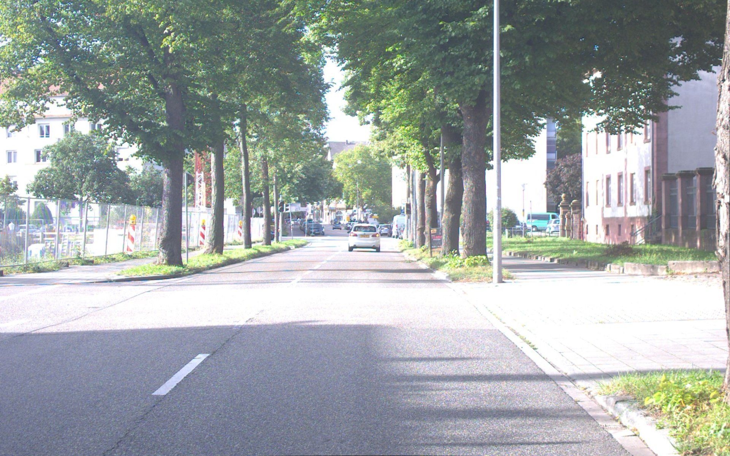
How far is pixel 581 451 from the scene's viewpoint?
8009mm

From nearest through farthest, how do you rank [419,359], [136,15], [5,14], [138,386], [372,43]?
[138,386] → [419,359] → [136,15] → [5,14] → [372,43]

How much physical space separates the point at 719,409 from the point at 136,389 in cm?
496

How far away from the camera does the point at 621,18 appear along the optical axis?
110ft

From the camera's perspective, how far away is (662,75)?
3893cm

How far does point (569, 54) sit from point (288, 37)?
18.2 metres

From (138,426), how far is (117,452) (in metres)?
0.85

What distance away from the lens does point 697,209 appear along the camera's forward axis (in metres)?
62.0

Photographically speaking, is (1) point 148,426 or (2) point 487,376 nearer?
(1) point 148,426

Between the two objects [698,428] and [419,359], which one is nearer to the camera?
[698,428]

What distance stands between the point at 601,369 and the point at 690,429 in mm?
4273

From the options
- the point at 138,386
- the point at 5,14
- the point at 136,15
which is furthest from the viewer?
the point at 5,14

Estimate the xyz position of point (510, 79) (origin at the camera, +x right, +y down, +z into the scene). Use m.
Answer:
(3.61, -3.48, 31.66)

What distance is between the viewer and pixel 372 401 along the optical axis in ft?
33.5

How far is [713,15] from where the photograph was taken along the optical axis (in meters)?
31.7

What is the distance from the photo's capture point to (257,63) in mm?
46746

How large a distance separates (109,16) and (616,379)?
26187 millimetres

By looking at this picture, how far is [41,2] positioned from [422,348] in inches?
1023

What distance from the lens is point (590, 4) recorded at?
100ft

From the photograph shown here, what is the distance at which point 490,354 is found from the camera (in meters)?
13.4

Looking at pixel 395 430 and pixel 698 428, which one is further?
pixel 395 430

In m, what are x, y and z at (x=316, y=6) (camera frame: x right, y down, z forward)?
(-1.47, -6.82, 41.21)

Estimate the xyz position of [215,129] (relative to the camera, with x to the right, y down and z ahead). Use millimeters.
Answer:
(-4270, -2708, 37660)
